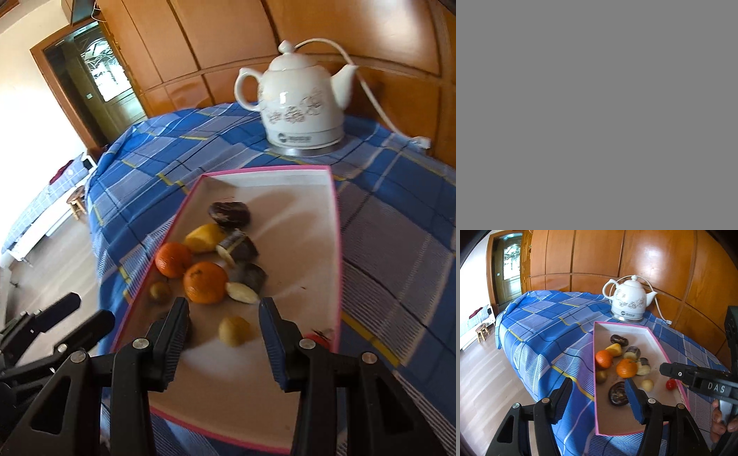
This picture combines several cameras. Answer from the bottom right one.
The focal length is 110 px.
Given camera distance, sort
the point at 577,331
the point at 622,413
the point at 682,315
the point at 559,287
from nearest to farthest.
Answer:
the point at 622,413, the point at 577,331, the point at 682,315, the point at 559,287

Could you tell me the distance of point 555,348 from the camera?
24.3cm

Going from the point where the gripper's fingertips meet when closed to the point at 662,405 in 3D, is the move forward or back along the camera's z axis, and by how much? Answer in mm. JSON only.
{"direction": "back", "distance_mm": 62}

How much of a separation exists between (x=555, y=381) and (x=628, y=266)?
0.62m

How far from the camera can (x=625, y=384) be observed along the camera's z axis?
0.11 meters

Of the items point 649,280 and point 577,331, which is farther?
point 649,280

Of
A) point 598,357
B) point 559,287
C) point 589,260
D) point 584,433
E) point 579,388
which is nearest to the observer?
point 584,433

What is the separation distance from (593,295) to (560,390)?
0.69 meters

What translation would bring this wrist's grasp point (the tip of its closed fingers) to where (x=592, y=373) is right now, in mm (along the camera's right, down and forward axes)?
(-11, 10, 88)

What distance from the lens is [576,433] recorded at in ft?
0.42

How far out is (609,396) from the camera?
16.6 cm

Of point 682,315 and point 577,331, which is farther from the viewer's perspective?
point 682,315

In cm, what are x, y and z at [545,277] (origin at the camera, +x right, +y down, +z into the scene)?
(-52.1, -73.1, 77.1)

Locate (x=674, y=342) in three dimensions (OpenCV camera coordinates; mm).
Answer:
(315, -38, 360)

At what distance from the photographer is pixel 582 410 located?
163 mm

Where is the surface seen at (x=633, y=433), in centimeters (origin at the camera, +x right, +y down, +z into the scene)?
(4.8, 11.4, 10.9)

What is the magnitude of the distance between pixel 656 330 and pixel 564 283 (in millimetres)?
775

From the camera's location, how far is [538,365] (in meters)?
0.21

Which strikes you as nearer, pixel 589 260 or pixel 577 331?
pixel 577 331

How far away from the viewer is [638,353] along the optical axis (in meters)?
0.23

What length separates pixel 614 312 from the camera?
437 mm

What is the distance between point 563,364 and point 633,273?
0.57 m

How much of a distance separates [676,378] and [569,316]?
1.254ft

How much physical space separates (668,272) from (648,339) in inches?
15.69

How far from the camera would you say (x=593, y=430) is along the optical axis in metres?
0.15

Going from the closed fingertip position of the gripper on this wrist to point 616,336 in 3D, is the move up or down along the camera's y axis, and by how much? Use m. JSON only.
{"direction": "up", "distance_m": 0.072}

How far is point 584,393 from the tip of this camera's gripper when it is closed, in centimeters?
7.3
